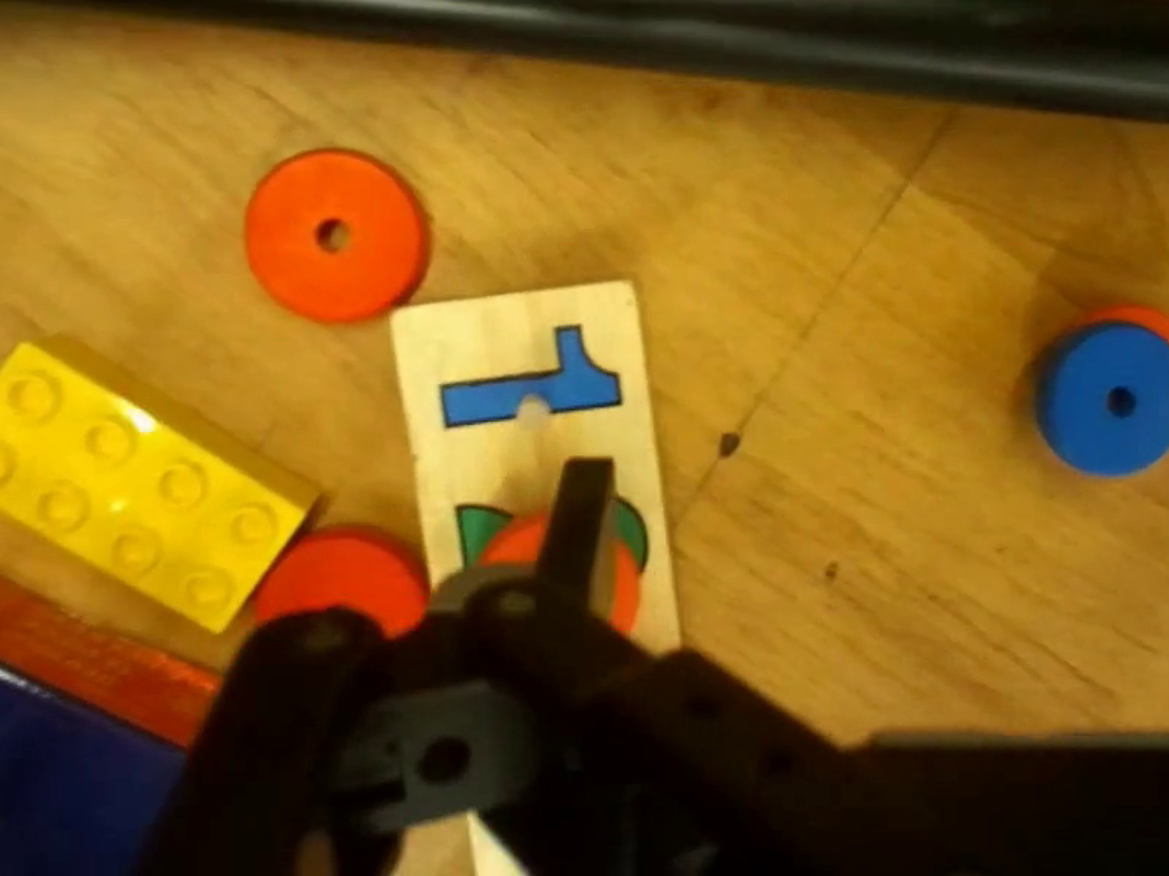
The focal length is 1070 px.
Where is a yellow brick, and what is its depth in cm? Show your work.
Pixel: (88, 454)
Edges: (80, 557), (173, 402)
Size in the image = sqrt((173 - 80)^2 + (557 - 402)^2) = 181 px
True size ≈ 3.5 cm
Distance = focal length * true size / size in the image = 1070 * 3.5 / 181 = 20.7 cm
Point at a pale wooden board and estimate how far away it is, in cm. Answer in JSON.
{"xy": [476, 337], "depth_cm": 22.8}
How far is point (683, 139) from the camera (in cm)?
24.4
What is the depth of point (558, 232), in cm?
24.1
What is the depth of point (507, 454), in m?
0.231
